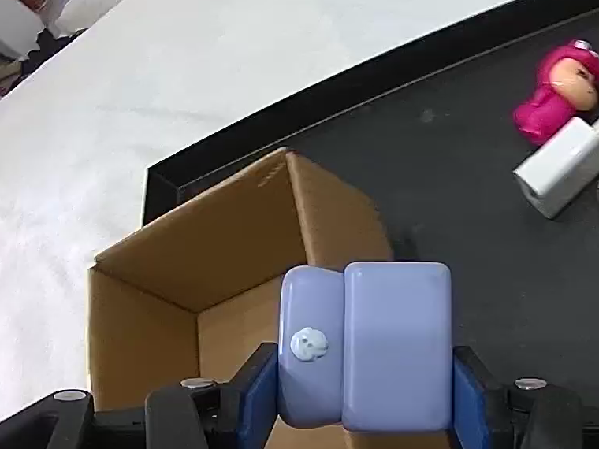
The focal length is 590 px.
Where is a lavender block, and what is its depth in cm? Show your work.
Pixel: (370, 347)
Edges: (397, 433), (400, 264)
Size in pixels = √((400 − 397)² + (433 − 264)²) = 169 px
Actual size ≈ 3.6 cm
Depth = focal length × actual size / size in pixels = 590 × 3.6 / 169 = 12.6 cm
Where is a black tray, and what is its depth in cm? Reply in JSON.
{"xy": [507, 249], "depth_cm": 29.3}
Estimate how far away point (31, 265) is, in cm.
48.8
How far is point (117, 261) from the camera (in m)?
0.29
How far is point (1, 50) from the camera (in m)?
1.46
